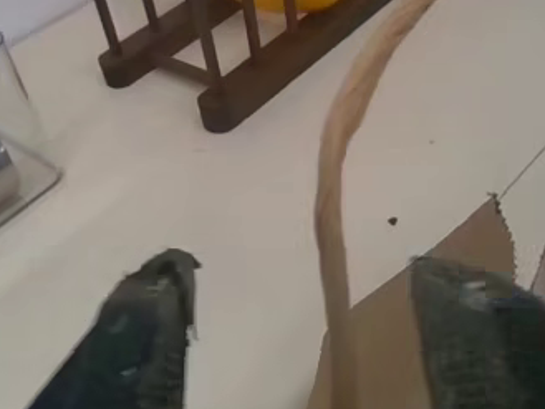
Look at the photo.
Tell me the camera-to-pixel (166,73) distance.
The estimated depth of pixel (166,73) from the camera is 0.462m.
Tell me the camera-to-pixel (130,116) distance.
The estimated depth of pixel (130,116) from the camera is 0.431m.
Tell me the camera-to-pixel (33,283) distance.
The estimated depth of pixel (33,283) from the camera is 0.335m.
